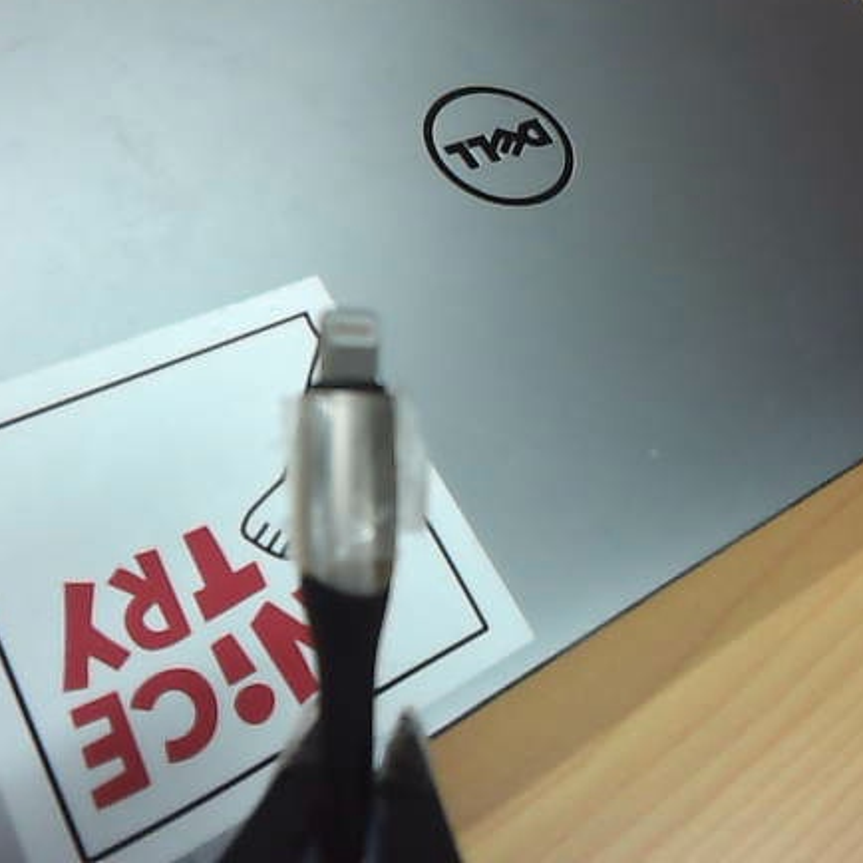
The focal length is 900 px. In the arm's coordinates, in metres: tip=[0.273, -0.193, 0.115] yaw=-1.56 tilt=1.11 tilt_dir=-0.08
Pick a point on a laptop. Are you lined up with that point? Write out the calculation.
Laptop: at (679, 237)
Spot straight below the gripper: (358, 749)
Offset right in the image ≈ 0.079 m
Offset up in the image ≈ 0.142 m
Image right, in the arm's axes = (cos(yaw), sin(yaw)) = (cos(-1.56), sin(-1.56)) = (0.011, -1.000)
Image up, in the arm's axes = (-sin(yaw), cos(yaw)) = (1.000, 0.011)
Move = offset right * image right + offset up * image up = 0.079 * (0.011, -1.000) + 0.142 * (1.000, 0.011) = (0.143, -0.077) m
New position = tip + move = (0.273, -0.193) + (0.143, -0.077) = (0.416, -0.270) m
Distance to move = sqrt(0.143^2 + (-0.077)^2) = 0.162 m
Lined up (within 0.02 m)? 0.162 >= 0.02, so no
